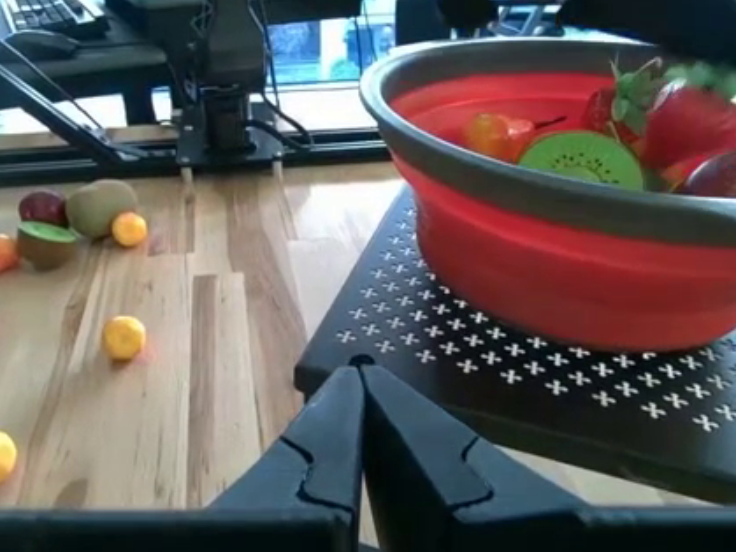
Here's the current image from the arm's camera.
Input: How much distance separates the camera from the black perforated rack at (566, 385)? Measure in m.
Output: 0.212 meters
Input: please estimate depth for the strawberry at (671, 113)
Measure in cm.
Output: 24.8 centimeters
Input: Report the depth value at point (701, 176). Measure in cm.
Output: 21.0 centimeters
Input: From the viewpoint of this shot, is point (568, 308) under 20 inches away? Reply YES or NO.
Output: YES
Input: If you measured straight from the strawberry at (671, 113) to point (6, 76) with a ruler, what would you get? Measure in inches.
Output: 24.6 inches
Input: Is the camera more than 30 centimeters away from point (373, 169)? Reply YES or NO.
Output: YES
